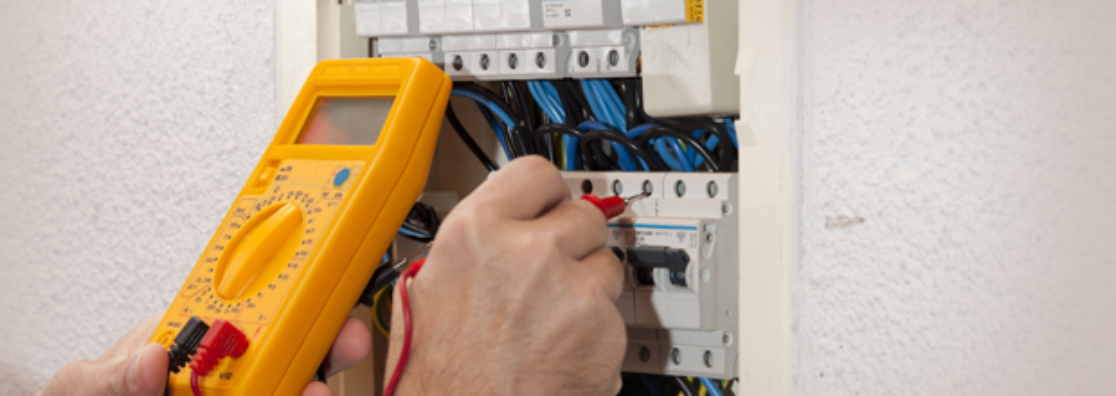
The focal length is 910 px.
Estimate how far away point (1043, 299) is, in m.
0.354
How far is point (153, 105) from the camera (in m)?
0.525
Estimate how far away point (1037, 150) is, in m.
0.352
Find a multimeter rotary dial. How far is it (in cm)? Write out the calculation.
Position in the image: (258, 251)
Opposite edges: (220, 296), (297, 207)
Apparent size = sqrt((297 - 220)^2 + (296 - 207)^2) = 118 px
Actual size: about 5.0 cm
Distance = focal length * actual size / apparent size = 910 * 5.0 / 118 = 38.6 cm
